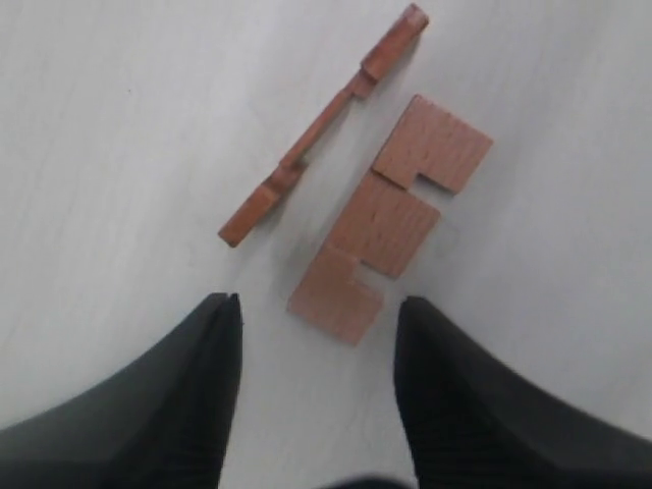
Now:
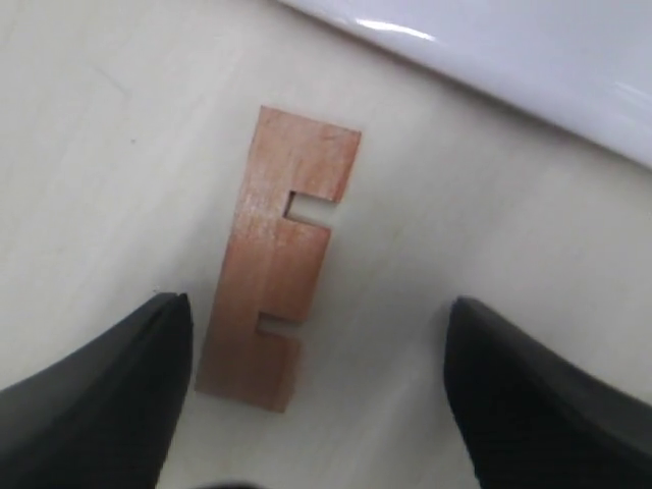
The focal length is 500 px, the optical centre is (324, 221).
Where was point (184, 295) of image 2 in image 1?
on the gripper
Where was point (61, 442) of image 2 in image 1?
on the gripper
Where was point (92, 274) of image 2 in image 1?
[76, 78]
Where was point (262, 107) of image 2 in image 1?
out of view
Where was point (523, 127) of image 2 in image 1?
out of view
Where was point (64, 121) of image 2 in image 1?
out of view
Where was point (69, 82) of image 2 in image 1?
out of view
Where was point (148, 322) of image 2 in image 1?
on the gripper
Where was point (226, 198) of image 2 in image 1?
out of view
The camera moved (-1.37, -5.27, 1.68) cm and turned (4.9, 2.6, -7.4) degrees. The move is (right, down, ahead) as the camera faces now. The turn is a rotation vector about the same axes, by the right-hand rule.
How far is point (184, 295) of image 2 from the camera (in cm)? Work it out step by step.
In image 1: it moves with the camera, so can't triangulate
Estimated depth ≈ 11.5 cm
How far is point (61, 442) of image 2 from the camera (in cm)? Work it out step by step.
In image 1: it moves with the camera, so can't triangulate
Estimated depth ≈ 6.3 cm
